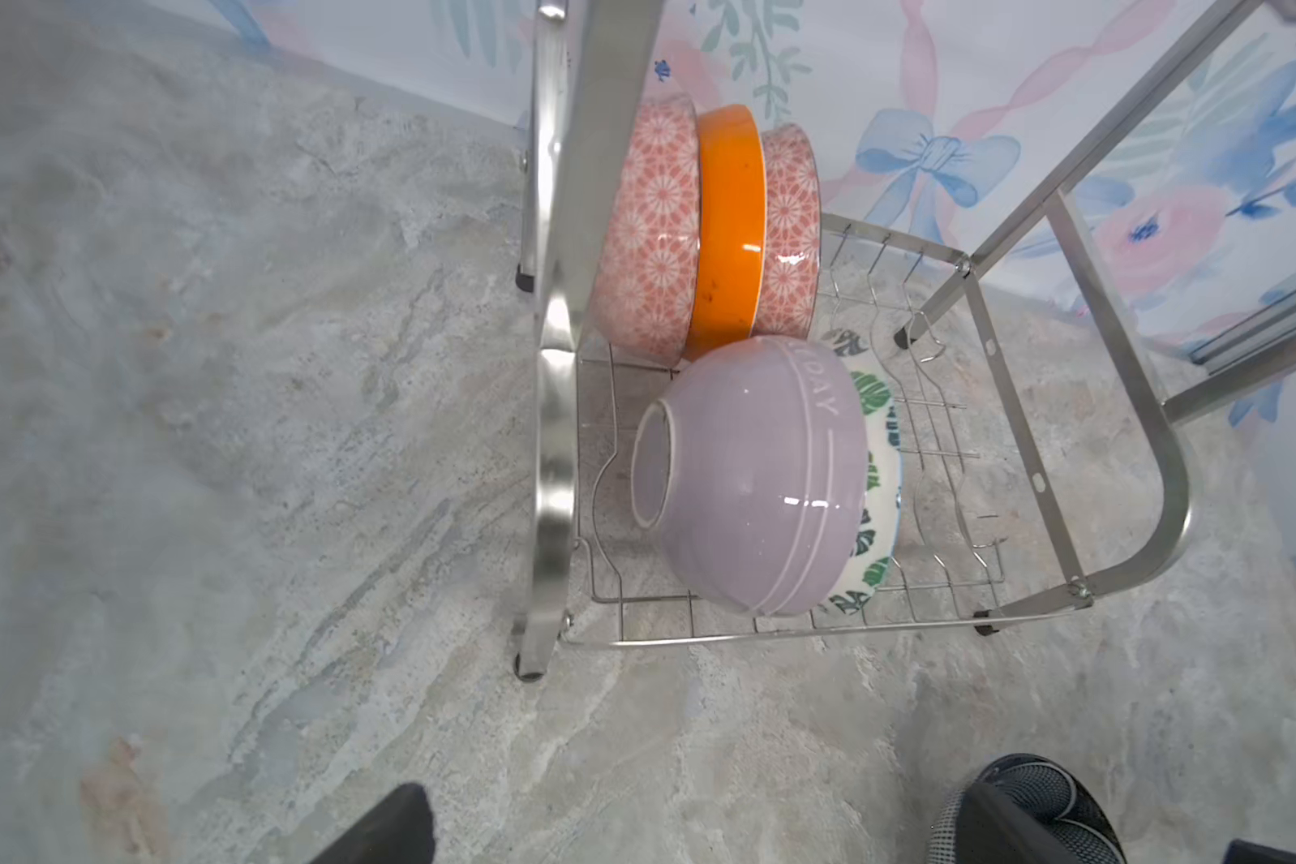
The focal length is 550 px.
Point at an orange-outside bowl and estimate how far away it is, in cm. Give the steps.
Position in the image: (726, 130)
Edge pixels: (701, 231), (765, 235)
Size in pixels = √((765 − 701)² + (235 − 231)²) = 64 px
Real size ≈ 2.7 cm
Depth = focal length × real size / size in pixels = 550 × 2.7 / 64 = 23.2 cm
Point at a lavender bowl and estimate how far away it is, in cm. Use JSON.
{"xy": [748, 451], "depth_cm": 19.3}
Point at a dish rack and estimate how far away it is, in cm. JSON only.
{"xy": [607, 599], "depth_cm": 29.8}
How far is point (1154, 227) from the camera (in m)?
0.54
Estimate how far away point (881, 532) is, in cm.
20.0
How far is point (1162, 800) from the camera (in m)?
0.39
